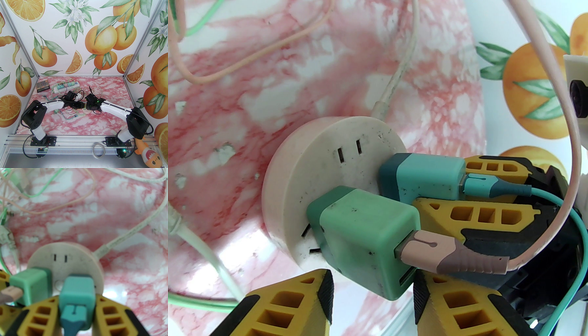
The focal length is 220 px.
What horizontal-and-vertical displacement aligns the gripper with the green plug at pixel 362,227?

right by 0.1 in / up by 1.2 in

